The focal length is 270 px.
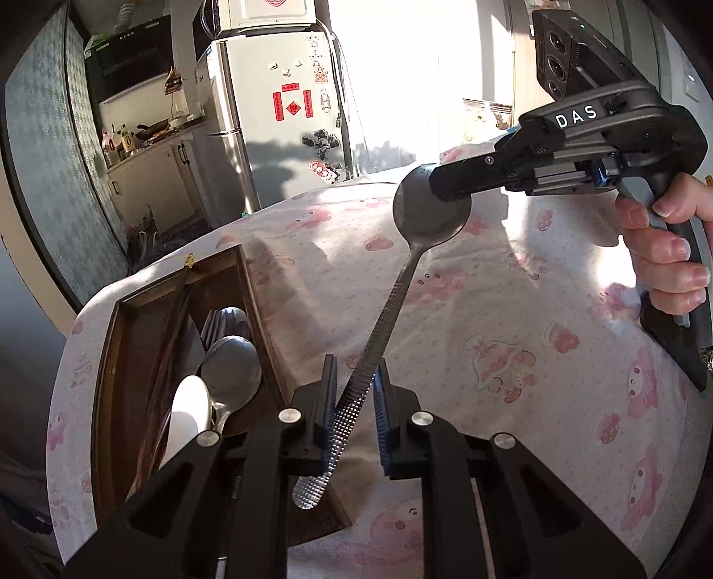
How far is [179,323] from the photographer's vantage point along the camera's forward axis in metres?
0.211

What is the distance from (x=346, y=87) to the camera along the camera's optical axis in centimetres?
75.1

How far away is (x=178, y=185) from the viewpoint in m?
1.532

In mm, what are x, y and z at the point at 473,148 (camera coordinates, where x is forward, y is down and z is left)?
(366, -238, -194)

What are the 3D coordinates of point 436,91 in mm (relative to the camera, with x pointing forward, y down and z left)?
(701, -683, -275)

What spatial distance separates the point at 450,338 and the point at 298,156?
815mm

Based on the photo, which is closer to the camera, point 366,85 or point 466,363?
point 466,363

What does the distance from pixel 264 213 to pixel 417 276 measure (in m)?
0.259

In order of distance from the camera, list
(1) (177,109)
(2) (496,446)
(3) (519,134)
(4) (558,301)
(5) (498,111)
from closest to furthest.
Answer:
(2) (496,446) < (3) (519,134) < (4) (558,301) < (5) (498,111) < (1) (177,109)

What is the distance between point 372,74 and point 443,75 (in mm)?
247

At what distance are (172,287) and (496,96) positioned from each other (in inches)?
54.54

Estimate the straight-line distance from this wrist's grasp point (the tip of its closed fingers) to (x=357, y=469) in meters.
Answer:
0.065

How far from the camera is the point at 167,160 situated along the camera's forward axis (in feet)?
4.554

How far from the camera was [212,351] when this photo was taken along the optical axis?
172 millimetres

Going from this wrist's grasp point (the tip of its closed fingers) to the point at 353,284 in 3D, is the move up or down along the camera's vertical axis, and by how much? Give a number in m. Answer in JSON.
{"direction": "up", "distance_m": 0.045}

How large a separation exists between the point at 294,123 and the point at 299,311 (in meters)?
0.757

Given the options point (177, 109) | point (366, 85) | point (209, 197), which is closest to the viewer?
point (366, 85)

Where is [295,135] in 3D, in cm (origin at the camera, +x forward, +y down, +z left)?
(75.0, -50.8, 18.6)

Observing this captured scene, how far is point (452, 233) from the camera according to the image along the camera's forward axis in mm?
151

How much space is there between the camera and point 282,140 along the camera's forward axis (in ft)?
2.420

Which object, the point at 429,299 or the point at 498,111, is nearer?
the point at 429,299

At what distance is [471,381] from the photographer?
0.548 ft

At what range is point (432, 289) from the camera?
234 millimetres

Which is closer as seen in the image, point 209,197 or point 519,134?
point 519,134

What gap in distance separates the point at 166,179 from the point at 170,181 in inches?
1.45

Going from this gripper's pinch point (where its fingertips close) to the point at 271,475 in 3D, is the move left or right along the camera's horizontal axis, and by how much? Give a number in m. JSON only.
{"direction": "left", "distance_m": 0.020}

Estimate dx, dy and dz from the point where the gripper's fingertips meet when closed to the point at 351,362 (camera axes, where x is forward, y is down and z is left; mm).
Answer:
(58, 12, 1)
